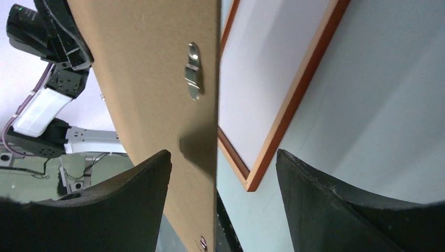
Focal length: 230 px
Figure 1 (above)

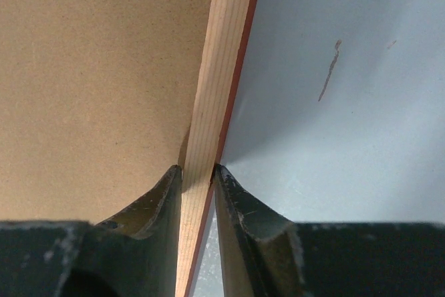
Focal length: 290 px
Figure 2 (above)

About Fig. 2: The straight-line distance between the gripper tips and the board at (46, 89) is 4.0 inches.
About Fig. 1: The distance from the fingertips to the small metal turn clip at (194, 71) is 2.7 inches.
